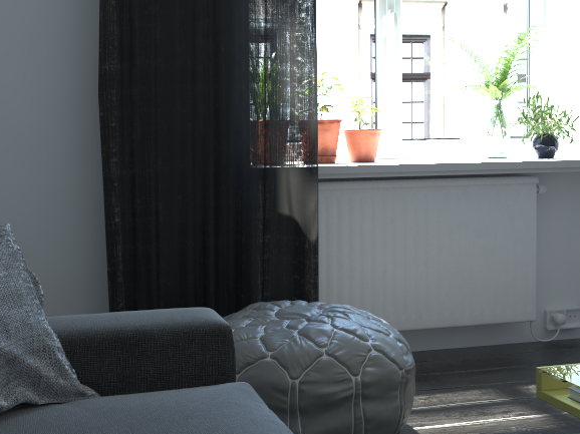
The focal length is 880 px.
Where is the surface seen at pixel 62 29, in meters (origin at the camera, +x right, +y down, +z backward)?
(-0.79, -0.65, -3.01)

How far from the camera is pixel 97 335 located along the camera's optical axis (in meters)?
1.87

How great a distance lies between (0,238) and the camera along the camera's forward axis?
179 centimetres

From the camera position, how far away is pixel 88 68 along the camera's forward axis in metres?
3.05

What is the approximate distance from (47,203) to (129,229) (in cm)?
31

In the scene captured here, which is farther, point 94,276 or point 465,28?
point 465,28

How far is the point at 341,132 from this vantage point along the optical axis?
3.88 metres

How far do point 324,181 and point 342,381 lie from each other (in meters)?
1.21

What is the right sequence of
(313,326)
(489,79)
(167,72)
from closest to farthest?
1. (313,326)
2. (167,72)
3. (489,79)

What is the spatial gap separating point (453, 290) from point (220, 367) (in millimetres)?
1824

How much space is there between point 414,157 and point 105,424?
266 centimetres

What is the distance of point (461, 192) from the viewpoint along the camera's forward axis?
3566 millimetres

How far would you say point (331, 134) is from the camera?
3.53 meters

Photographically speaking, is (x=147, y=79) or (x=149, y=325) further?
(x=147, y=79)

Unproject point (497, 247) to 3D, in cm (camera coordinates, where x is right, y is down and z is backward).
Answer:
(83, 12, -364)

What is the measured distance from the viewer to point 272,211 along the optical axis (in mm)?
3183

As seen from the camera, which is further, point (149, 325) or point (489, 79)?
point (489, 79)

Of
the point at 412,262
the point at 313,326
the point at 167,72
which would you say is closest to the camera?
the point at 313,326

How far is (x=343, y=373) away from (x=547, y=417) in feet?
2.77

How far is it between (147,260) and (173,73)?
65 cm

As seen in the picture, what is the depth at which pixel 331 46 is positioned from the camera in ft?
12.6

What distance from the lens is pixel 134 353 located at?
6.20 feet

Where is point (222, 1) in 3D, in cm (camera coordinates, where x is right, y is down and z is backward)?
(-24, -75, -304)
